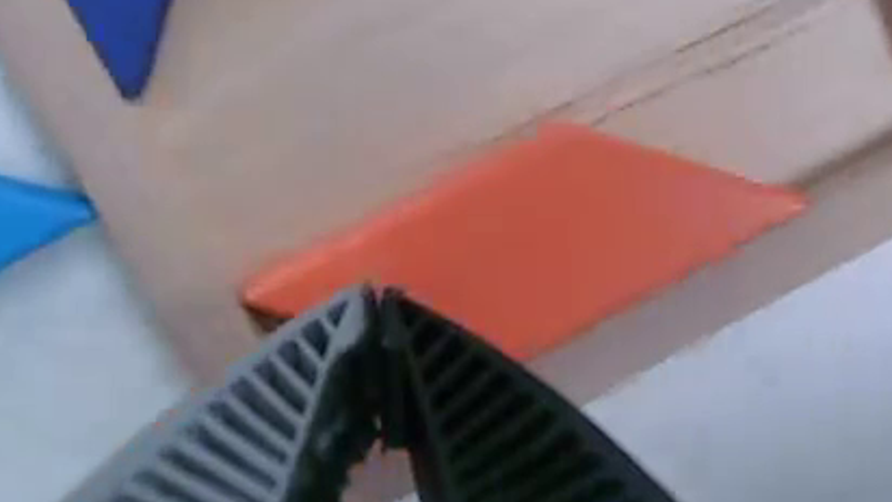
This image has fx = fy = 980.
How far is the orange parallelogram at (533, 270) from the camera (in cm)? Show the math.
Actual span ≈ 2.7 cm
Edge pixels: (476, 160), (570, 340)
Span in the image = √((570 − 476)² + (340 − 160)²) = 203 px
Distance from the camera = focal length × actual span ÷ span in the image = 980 × 2.7 ÷ 203 = 13.0 cm
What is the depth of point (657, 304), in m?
0.130
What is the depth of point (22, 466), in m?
0.134
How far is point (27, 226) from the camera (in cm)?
12.1
